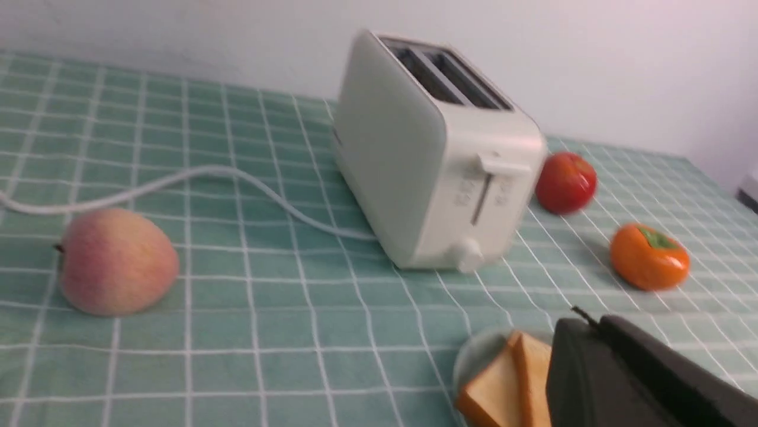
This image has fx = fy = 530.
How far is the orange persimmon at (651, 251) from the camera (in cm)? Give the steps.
Actual span ≈ 6.4 cm
Endpoints: (634, 285), (662, 233)
Span in pixels = √((662 - 634)² + (285 - 233)²) = 59 px
Distance from the camera = focal length × actual span / span in pixels = 530 × 6.4 / 59 = 57.5 cm
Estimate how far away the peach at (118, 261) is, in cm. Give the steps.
Actual span ≈ 7.2 cm
Endpoints: (113, 208), (124, 314)
Span in pixels = √((124 - 113)² + (314 - 208)²) = 107 px
Distance from the camera = focal length × actual span / span in pixels = 530 × 7.2 / 107 = 35.7 cm
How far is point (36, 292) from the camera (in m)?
0.37
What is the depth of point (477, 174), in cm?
44.0
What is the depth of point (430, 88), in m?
0.51
